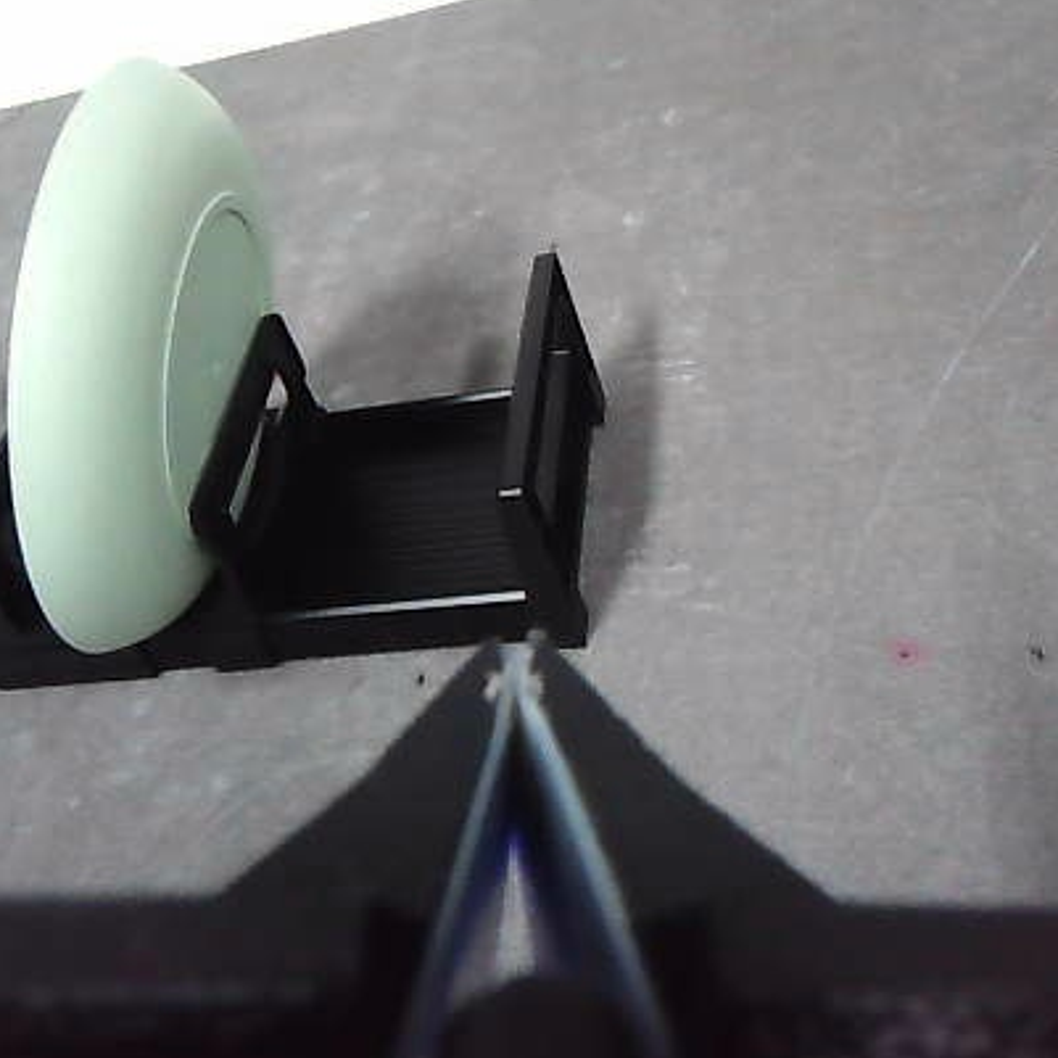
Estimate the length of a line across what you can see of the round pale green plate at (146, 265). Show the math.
True size: about 18.0 cm
Edge pixels: (72, 645), (186, 79)
Size in the image = sqrt((186 - 72)^2 + (645 - 79)^2) = 577 px
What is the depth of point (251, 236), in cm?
42.2
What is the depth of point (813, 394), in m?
0.45
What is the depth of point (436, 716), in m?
0.11
